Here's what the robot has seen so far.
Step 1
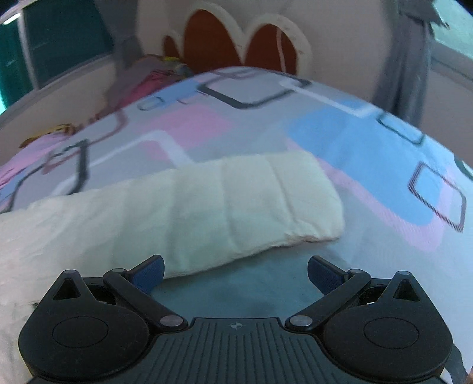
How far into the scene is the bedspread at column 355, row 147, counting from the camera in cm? 30.8 cm
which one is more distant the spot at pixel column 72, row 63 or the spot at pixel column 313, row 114 The spot at pixel column 72, row 63
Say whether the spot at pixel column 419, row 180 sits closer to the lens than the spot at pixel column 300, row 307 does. No
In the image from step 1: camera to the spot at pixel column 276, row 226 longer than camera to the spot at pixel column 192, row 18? No
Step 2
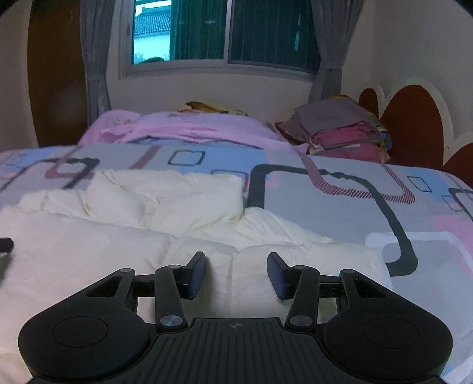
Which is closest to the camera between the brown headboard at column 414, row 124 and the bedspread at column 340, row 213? The bedspread
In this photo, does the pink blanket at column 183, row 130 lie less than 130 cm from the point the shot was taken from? Yes
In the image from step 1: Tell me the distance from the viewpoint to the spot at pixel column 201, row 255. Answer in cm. 19.1 cm
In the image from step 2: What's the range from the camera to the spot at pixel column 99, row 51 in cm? 116.9 cm
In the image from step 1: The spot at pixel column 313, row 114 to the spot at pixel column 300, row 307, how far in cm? 35.6 cm
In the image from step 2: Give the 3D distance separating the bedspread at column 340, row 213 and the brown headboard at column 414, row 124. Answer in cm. 119.3 cm
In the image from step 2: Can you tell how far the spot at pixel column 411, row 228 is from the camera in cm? 28.1 cm
